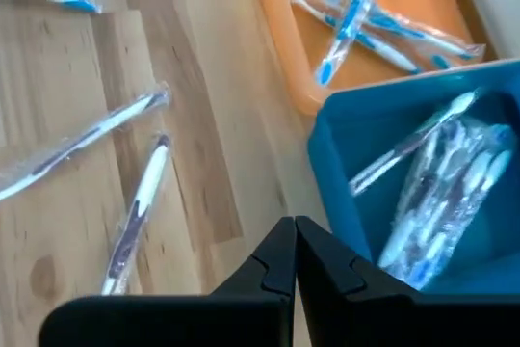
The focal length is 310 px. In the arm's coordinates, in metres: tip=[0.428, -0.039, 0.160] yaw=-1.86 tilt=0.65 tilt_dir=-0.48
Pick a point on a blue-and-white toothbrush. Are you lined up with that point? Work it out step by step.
Blue-and-white toothbrush: at (366, 39)
Going straight down, the gripper lands at: (254, 247)
Offset right in the image ≈ 0.111 m
Offset up in the image ≈ 0.209 m
Image right, in the arm's axes = (cos(yaw), sin(yaw)) = (cos(-1.86), sin(-1.86)) = (-0.285, -0.958)
Image up, in the arm's axes = (-sin(yaw), cos(yaw)) = (0.958, -0.285)
Move = offset right × image right + offset up × image up = 0.111 × (-0.285, -0.958) + 0.209 × (0.958, -0.285) = (0.169, -0.166) m
Target = tip + move = (0.428, -0.039) + (0.169, -0.166) = (0.597, -0.205) m
Distance to move = √(0.169² + (-0.166)²) = 0.237 m
Lined up (within 0.02 m)? 0.237 ≥ 0.02, so no
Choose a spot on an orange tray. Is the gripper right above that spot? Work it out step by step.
Orange tray: at (289, 28)
Going straight down, the gripper lands at: (254, 247)
Offset right in the image ≈ 0.020 m
Offset up in the image ≈ 0.171 m
Image right, in the arm's axes = (cos(yaw), sin(yaw)) = (cos(-1.86), sin(-1.86)) = (-0.285, -0.958)
Image up, in the arm's axes = (-sin(yaw), cos(yaw)) = (0.958, -0.285)
Move = offset right × image right + offset up × image up = 0.020 × (-0.285, -0.958) + 0.171 × (0.958, -0.285) = (0.158, -0.068) m
Target = tip + move = (0.428, -0.039) + (0.158, -0.068) = (0.586, -0.107) m
Distance to move = √(0.158² + (-0.068)²) = 0.172 m
Lined up (within 0.02 m)? 0.172 ≥ 0.02, so no
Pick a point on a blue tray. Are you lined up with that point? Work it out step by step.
Blue tray: at (511, 255)
Going straight down, the gripper lands at: (254, 247)
Offset right in the image ≈ 0.253 m
Offset up in the image ≈ -0.005 m
Image right, in the arm's axes = (cos(yaw), sin(yaw)) = (cos(-1.86), sin(-1.86)) = (-0.285, -0.958)
Image up, in the arm's axes = (-sin(yaw), cos(yaw)) = (0.958, -0.285)
Move = offset right × image right + offset up × image up = 0.253 × (-0.285, -0.958) + (-0.005) × (0.958, -0.285) = (-0.077, -0.241) m
Target = tip + move = (0.428, -0.039) + (-0.077, -0.241) = (0.351, -0.280) m
Distance to move = √((-0.077)² + (-0.241)²) = 0.253 m
Lined up (within 0.02 m)? 0.253 ≥ 0.02, so no
